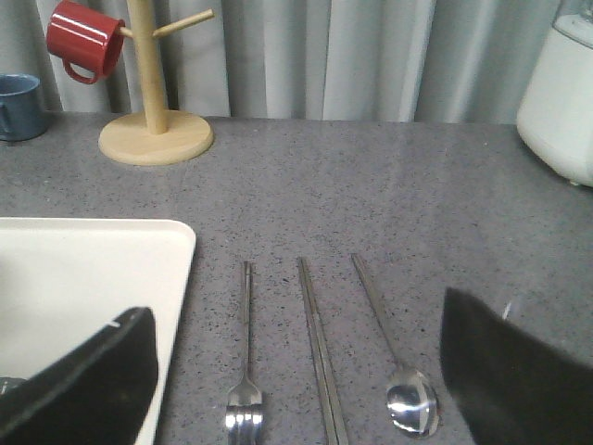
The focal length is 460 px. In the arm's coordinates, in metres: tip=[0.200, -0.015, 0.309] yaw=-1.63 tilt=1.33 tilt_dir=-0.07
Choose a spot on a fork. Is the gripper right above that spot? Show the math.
Fork: pixel (246, 372)
Where the gripper would land: below the picture
Error right in the picture ≈ -0.039 m
Error up in the picture ≈ 0.130 m
Picture right, in the arm's axes = (cos(yaw), sin(yaw)) = (cos(-1.63), sin(-1.63)) = (-0.059, -0.998)
Picture up, in the arm's axes = (-sin(yaw), cos(yaw)) = (0.998, -0.059)
Move = error right × picture right + error up × picture up = -0.039 × (-0.059, -0.998) + 0.130 × (0.998, -0.059) = (0.132, 0.031) m
Goal = tip + move = (0.200, -0.015) + (0.132, 0.031) = (0.332, 0.016) m
Distance to move = √(0.132² + 0.031²) = 0.136 m
Lined up (within 0.02 m)? 0.136 ≥ 0.02, so no
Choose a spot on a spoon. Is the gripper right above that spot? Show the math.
Spoon: pixel (398, 372)
Where the gripper would land: below the picture
Error right in the picture ≈ 0.074 m
Error up in the picture ≈ 0.137 m
Picture right, in the arm's axes = (cos(yaw), sin(yaw)) = (cos(-1.63), sin(-1.63)) = (-0.059, -0.998)
Picture up, in the arm's axes = (-sin(yaw), cos(yaw)) = (0.998, -0.059)
Move = error right × picture right + error up × picture up = 0.074 × (-0.059, -0.998) + 0.137 × (0.998, -0.059) = (0.132, -0.082) m
Goal = tip + move = (0.200, -0.015) + (0.132, -0.082) = (0.332, -0.097) m
Distance to move = √(0.132² + (-0.082)²) = 0.155 m
Lined up (within 0.02 m)? 0.155 ≥ 0.02, so no
